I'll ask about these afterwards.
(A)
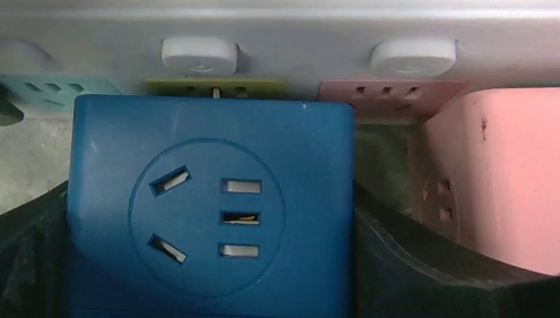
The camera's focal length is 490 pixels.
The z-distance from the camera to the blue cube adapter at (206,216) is 3.9 in.
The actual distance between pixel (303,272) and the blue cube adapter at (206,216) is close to 0.9 in.
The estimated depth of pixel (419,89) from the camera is 4.3 in.
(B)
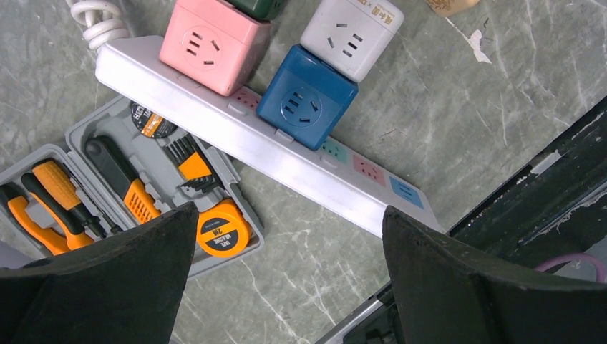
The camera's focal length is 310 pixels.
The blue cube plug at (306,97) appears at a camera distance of 9.2 in.
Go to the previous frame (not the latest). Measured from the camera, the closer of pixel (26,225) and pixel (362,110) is pixel (26,225).
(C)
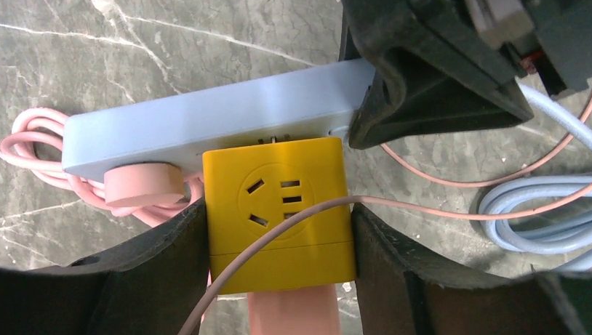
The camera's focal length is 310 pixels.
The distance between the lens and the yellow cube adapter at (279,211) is 4.9 in.
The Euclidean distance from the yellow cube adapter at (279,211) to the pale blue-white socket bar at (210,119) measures 2.1 in.
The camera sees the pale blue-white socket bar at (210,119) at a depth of 5.5 in.
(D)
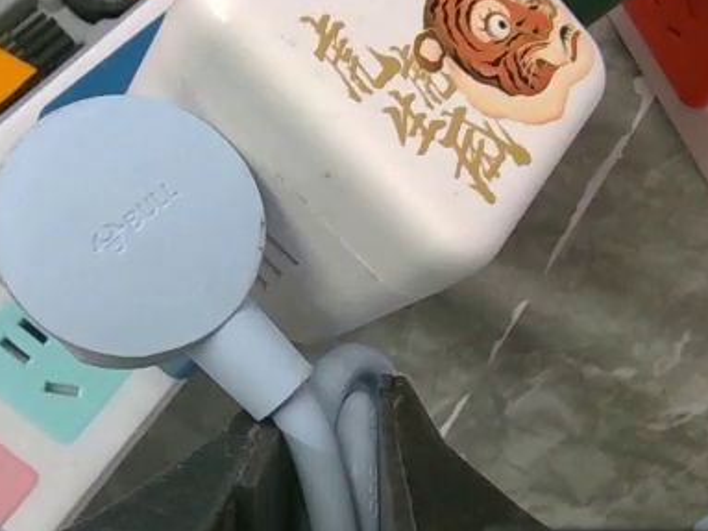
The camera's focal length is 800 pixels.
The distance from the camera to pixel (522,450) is 10.5 in.
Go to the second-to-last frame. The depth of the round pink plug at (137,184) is 5.6 in.
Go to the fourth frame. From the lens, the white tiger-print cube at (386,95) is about 4.4 in away.
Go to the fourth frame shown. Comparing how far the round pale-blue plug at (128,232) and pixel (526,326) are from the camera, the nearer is the round pale-blue plug at (128,232).
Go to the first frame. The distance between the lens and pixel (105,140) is 3.9 in.
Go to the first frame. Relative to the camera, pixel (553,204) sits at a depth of 3.8 in.
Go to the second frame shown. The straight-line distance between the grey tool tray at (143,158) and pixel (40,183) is 4.7 in.
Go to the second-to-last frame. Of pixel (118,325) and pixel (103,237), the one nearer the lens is pixel (118,325).
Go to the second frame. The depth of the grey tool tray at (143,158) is 12.5 in.
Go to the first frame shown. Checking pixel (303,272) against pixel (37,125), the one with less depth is pixel (303,272).
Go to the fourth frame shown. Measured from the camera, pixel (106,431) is 7.5 in away.
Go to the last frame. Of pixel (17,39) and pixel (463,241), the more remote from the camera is pixel (17,39).
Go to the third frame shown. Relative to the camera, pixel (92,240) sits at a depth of 9.8 in.
